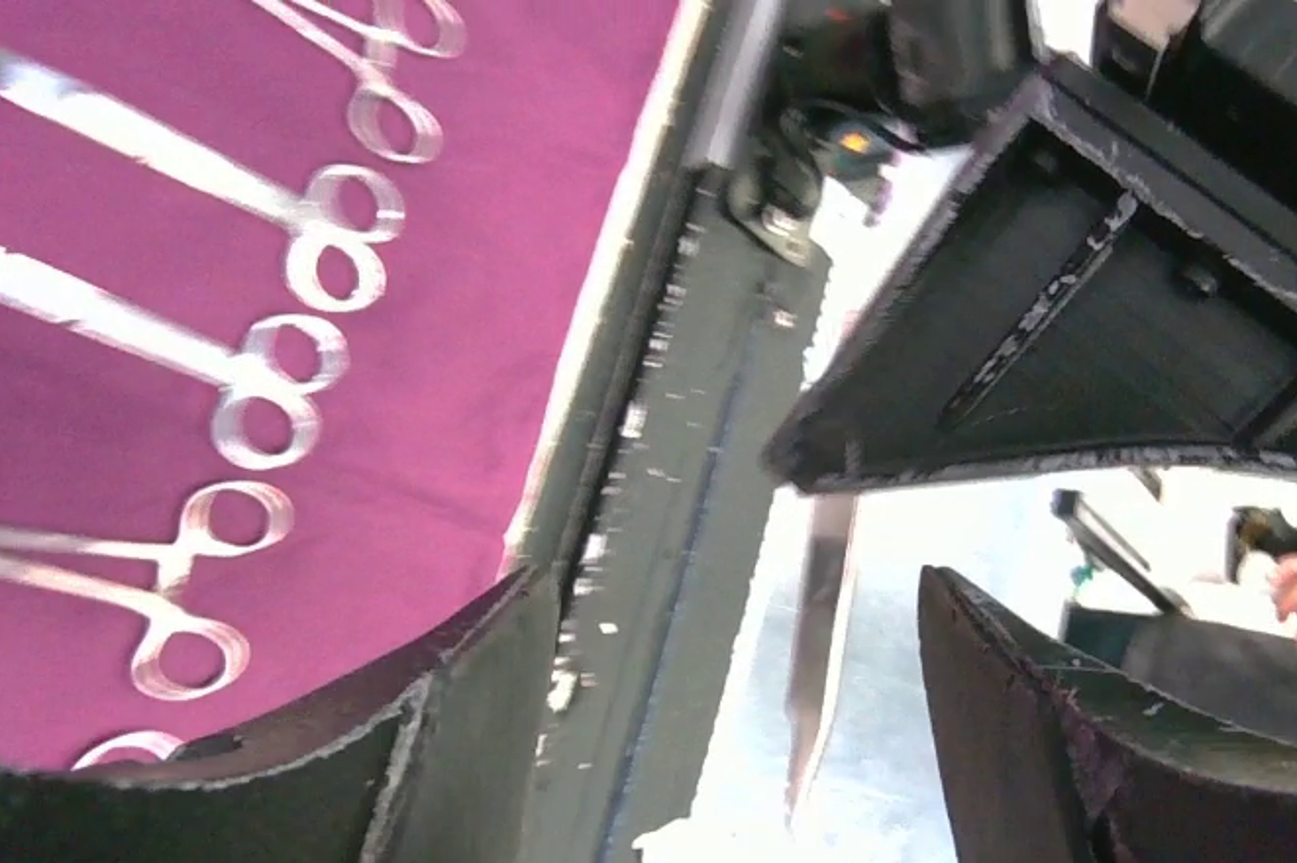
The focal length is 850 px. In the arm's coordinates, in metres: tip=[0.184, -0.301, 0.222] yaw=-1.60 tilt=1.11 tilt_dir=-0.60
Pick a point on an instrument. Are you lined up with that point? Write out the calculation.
Instrument: pixel (30, 83)
Spot straight below the gripper: (293, 520)
Offset right in the image ≈ -0.071 m
Offset up in the image ≈ 0.125 m
Image right, in the arm's axes = (cos(yaw), sin(yaw)) = (cos(-1.60), sin(-1.60)) = (-0.029, -1.000)
Image up, in the arm's axes = (-sin(yaw), cos(yaw)) = (1.000, -0.029)
Move = offset right × image right + offset up × image up = -0.071 × (-0.029, -1.000) + 0.125 × (1.000, -0.029) = (0.127, 0.067) m
Target = tip + move = (0.184, -0.301) + (0.127, 0.067) = (0.311, -0.234) m
Distance to move = √(0.127² + 0.067²) = 0.144 m
Lined up (within 0.02 m)? 0.144 ≥ 0.02, so no
